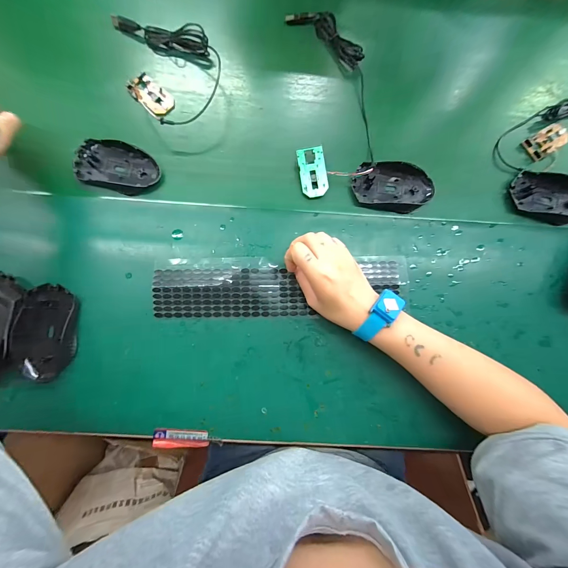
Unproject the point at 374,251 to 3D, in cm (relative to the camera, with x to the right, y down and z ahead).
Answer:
(12.3, -4.4, 36.0)

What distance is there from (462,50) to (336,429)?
708 millimetres

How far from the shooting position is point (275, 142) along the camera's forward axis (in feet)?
1.27

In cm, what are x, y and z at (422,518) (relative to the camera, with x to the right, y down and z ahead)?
(11.3, 19.1, 21.4)

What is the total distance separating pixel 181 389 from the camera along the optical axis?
33.1cm

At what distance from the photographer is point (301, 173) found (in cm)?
36.7

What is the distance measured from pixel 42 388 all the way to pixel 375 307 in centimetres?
40.7

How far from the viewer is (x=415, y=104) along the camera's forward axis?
0.58 metres

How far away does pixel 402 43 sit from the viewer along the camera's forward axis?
0.54 m

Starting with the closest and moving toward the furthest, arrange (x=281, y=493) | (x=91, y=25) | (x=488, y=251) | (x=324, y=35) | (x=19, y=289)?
(x=281, y=493) → (x=19, y=289) → (x=488, y=251) → (x=324, y=35) → (x=91, y=25)

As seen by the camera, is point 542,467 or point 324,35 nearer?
point 542,467

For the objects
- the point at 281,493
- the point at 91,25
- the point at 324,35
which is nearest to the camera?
the point at 281,493

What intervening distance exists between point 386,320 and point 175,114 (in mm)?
408

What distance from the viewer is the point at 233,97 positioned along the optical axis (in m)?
0.39

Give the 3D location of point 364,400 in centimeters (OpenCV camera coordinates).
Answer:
(10.4, 14.9, 33.9)

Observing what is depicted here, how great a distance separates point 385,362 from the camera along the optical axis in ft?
1.11

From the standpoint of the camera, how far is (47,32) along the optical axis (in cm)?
49.7

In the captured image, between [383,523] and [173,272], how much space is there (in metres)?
0.33

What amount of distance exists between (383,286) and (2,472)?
39.3cm

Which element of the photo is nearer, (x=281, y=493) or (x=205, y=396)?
(x=281, y=493)

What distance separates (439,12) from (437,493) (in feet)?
2.96

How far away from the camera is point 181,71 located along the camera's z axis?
40.0cm

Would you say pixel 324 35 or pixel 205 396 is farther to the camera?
pixel 324 35
